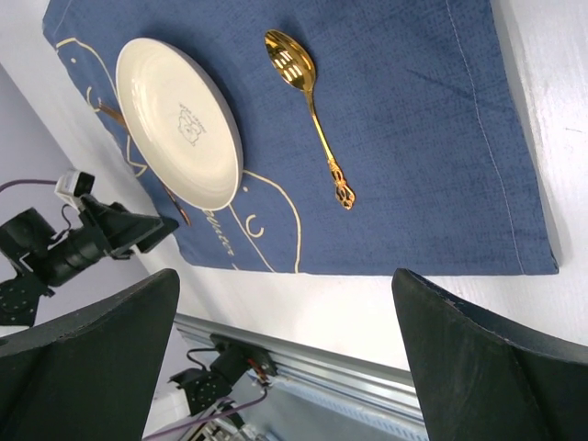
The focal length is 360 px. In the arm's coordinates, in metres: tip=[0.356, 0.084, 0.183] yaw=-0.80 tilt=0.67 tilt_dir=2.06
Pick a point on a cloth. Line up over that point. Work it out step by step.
Cloth: at (415, 109)
Where the gripper would land: (429, 135)
Gap right in the picture: about -0.014 m
Gap up in the picture: about 0.015 m
Picture right, in the arm's axes = (cos(yaw), sin(yaw)) = (cos(-0.80), sin(-0.80)) = (0.697, -0.717)
Picture up, in the arm's axes = (-sin(yaw), cos(yaw)) = (0.717, 0.697)
Move = gap right * picture right + gap up * picture up = -0.014 * (0.697, -0.717) + 0.015 * (0.717, 0.697) = (0.001, 0.020) m
New position = tip + move = (0.356, 0.084) + (0.001, 0.020) = (0.357, 0.104) m
Distance to move = sqrt(0.001^2 + 0.020^2) = 0.02002 m
Already lined up (within 0.02 m)? 0.02002 >= 0.02, so no
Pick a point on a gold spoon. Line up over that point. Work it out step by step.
Gold spoon: at (290, 60)
Where the gripper would land: (429, 135)
Gap right in the picture: about -0.111 m
Gap up in the picture: about 0.032 m
Picture right, in the arm's axes = (cos(yaw), sin(yaw)) = (cos(-0.80), sin(-0.80)) = (0.697, -0.717)
Picture up, in the arm's axes = (-sin(yaw), cos(yaw)) = (0.717, 0.697)
Move = gap right * picture right + gap up * picture up = -0.111 * (0.697, -0.717) + 0.032 * (0.717, 0.697) = (-0.054, 0.102) m
New position = tip + move = (0.356, 0.084) + (-0.054, 0.102) = (0.302, 0.186) m
Distance to move = sqrt((-0.054)^2 + 0.102^2) = 0.115 m
Already lined up (within 0.02 m)? 0.115 >= 0.02, so no
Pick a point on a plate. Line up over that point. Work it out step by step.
Plate: at (176, 112)
Where the gripper would land: (429, 135)
Gap right in the picture: about -0.283 m
Gap up in the picture: about -0.058 m (measured in the arm's xy plane; from this camera angle, the point appears above the landing spot)
Picture right, in the arm's axes = (cos(yaw), sin(yaw)) = (cos(-0.80), sin(-0.80)) = (0.697, -0.717)
Picture up, in the arm's axes = (-sin(yaw), cos(yaw)) = (0.717, 0.697)
Move = gap right * picture right + gap up * picture up = -0.283 * (0.697, -0.717) + (-0.058) * (0.717, 0.697) = (-0.239, 0.162) m
New position = tip + move = (0.356, 0.084) + (-0.239, 0.162) = (0.117, 0.246) m
Distance to move = sqrt((-0.239)^2 + 0.162^2) = 0.289 m
Already lined up (within 0.02 m)? 0.289 >= 0.02, so no
